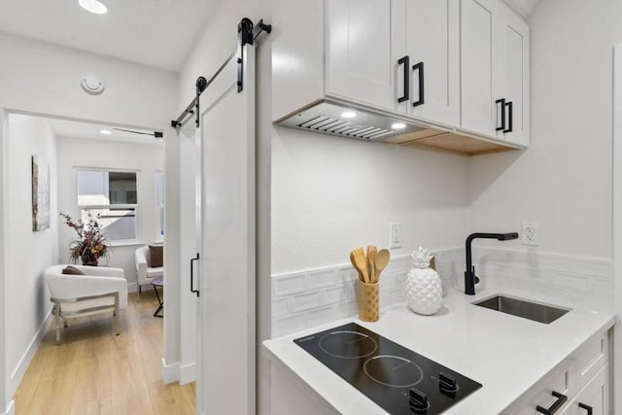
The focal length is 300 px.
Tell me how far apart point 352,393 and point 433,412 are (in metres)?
0.20

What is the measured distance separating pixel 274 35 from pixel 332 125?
0.38 m

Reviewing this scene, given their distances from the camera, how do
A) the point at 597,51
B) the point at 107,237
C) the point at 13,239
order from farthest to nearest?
the point at 107,237 → the point at 13,239 → the point at 597,51

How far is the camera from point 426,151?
1637mm

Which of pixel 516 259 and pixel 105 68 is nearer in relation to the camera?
pixel 516 259

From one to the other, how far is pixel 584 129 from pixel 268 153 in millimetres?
1501

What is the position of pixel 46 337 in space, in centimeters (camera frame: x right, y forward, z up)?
(-289, 330, -142)

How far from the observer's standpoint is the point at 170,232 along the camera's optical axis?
2.38 meters

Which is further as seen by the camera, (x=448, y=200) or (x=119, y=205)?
(x=119, y=205)

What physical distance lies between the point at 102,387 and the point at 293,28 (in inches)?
113

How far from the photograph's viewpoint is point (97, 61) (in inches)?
81.7

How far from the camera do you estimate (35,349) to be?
9.73 ft

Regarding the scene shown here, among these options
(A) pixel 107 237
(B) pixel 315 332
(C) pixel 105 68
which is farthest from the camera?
(A) pixel 107 237

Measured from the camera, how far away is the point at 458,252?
180 cm

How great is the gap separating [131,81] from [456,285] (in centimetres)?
260

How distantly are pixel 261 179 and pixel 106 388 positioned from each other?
2368 mm

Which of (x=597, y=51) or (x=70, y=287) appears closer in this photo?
(x=597, y=51)

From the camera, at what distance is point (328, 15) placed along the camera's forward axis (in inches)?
33.7

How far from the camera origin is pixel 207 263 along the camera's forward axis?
1.65 metres

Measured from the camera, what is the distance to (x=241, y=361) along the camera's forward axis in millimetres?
1237

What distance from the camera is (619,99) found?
1327 mm

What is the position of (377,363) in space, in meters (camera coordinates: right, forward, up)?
(0.20, 0.92, -0.48)

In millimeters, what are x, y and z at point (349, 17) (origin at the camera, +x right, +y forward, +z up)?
(114, 894, 560)
